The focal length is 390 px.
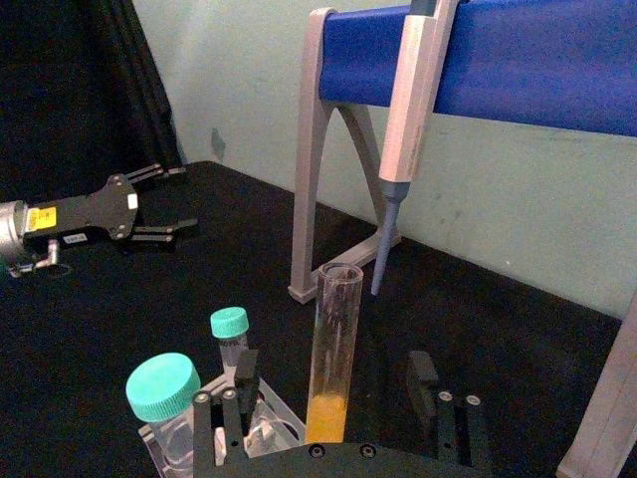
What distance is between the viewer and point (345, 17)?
1.016ft

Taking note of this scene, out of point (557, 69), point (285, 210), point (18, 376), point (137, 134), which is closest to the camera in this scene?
point (557, 69)

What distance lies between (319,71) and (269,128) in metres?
0.339

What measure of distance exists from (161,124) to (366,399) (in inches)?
34.30

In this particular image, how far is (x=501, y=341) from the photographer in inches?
13.62

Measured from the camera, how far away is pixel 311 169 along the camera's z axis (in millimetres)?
372

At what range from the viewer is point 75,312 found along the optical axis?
1.495ft

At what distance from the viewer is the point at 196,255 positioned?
1.762 feet

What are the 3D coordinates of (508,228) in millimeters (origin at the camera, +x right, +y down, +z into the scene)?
(197, -11, 401)

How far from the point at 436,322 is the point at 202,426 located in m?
0.293

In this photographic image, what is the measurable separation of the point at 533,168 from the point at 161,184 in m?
0.370

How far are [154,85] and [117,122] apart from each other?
0.128m

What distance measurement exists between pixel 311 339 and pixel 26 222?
0.921 feet

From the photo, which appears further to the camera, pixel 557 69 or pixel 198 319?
pixel 198 319

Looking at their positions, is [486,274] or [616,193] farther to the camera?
[486,274]

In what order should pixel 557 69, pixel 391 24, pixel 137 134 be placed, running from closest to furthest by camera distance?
pixel 557 69
pixel 391 24
pixel 137 134

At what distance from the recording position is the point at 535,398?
295 millimetres

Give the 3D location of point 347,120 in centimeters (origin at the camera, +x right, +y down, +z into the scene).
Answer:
(3.2, -12.0, 39.7)

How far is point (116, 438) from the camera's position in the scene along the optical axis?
0.998 feet

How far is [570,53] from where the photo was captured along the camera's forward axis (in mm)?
198

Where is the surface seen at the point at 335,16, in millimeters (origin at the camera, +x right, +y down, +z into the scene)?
(16, -182, 318)

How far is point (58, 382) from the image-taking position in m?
0.363
